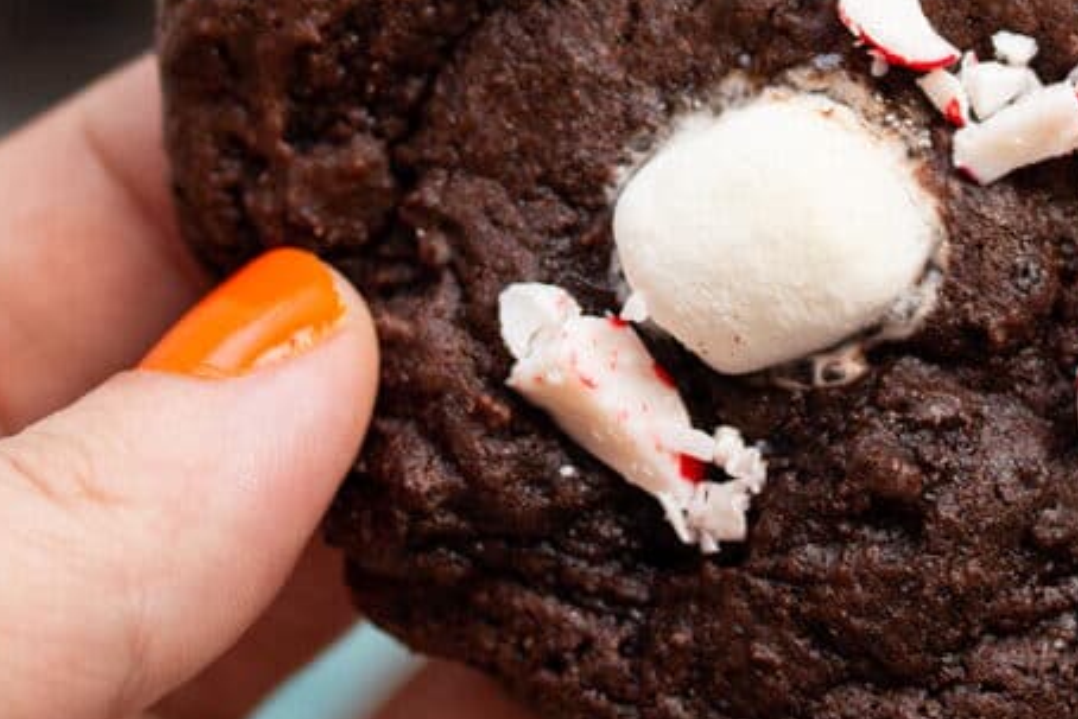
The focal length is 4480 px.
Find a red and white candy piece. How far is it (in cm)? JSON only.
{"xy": [628, 411], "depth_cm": 26.2}
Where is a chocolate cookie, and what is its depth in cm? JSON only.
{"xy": [787, 167], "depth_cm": 25.5}
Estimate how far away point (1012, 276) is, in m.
0.261
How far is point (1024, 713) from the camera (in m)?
0.262
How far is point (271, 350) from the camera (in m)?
0.262
